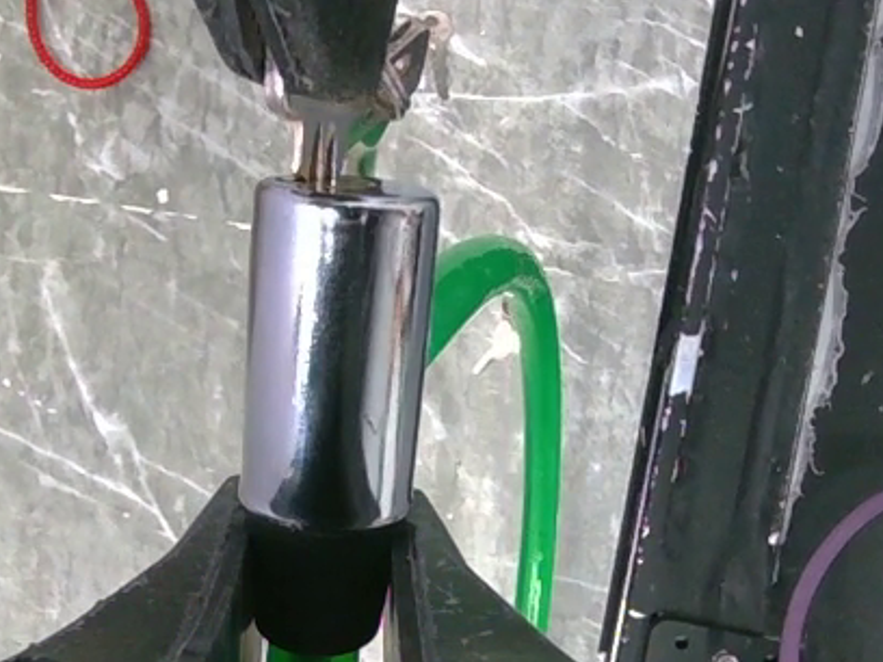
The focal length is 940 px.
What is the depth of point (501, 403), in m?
0.45
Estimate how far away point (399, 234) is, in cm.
10.0
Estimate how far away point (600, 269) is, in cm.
44.8
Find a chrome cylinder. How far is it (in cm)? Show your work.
Pixel: (343, 243)
Edges: (317, 528), (348, 190)
Size in pixels = sqrt((348 - 317)^2 + (528 - 190)^2) = 339 px
True size: about 3.9 cm
Depth = focal length * true size / size in pixels = 940 * 3.9 / 339 = 10.8 cm
